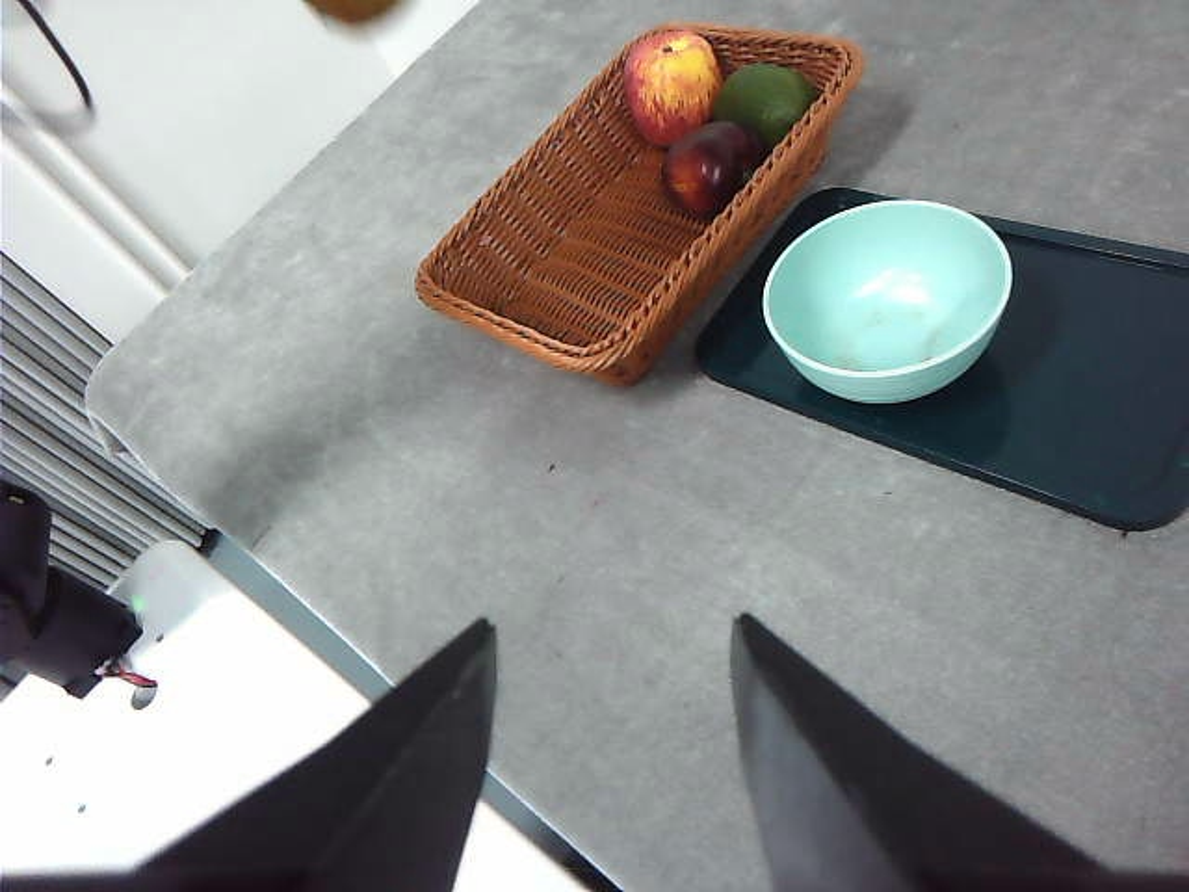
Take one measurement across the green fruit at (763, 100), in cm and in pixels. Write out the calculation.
Physical size ≈ 4.3 cm
Edges: (750, 126), (781, 67)
Apparent size = √((781 - 750)² + (126 - 67)²) = 67 px
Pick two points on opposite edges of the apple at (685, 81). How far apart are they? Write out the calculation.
Physical size ≈ 6.7 cm
Edges: (626, 101), (719, 70)
Apparent size = √((719 - 626)² + (101 - 70)²) = 98 px
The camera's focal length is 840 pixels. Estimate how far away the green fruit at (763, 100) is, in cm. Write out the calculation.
Depth = focal length × physical size / apparent size = 840 × 4.3 / 67 = 53.9 cm
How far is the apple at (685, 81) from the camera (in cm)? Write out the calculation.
Depth = focal length × physical size / apparent size = 840 × 6.7 / 98 = 57.4 cm
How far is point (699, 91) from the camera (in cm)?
57.1
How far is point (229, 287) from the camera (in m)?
0.750
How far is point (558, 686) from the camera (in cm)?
42.8
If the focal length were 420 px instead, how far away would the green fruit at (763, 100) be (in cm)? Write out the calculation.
Depth = focal length × physical size / apparent size = 420 × 4.3 / 67 = 27.0 cm
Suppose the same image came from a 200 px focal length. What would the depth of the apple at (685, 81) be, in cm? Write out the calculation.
Depth = focal length × physical size / apparent size = 200 × 6.7 / 98 = 13.7 cm
